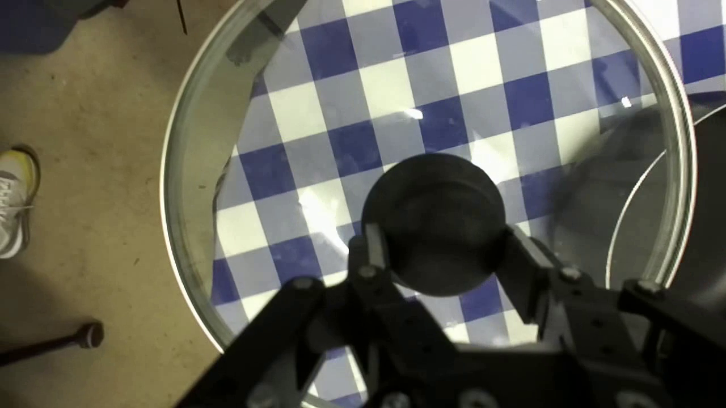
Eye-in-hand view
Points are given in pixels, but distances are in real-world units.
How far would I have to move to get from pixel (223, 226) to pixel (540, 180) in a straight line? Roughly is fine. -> 12 inches
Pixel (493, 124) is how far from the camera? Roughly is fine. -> 15 inches
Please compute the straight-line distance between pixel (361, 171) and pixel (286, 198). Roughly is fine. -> 3 inches
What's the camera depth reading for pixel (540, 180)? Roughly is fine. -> 15 inches
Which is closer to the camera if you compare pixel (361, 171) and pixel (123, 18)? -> Pixel (361, 171)
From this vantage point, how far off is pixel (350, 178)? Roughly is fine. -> 15 inches
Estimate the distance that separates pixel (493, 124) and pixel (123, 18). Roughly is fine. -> 40 inches
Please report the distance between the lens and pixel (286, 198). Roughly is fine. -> 15 inches
